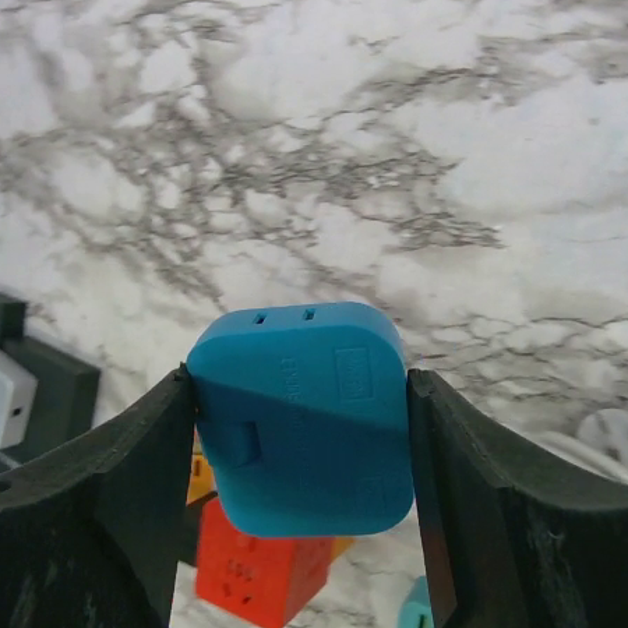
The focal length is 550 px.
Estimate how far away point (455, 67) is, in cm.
32.8
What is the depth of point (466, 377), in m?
0.332
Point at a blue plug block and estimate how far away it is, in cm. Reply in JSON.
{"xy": [297, 384], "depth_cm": 13.5}
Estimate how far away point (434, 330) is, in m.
0.340
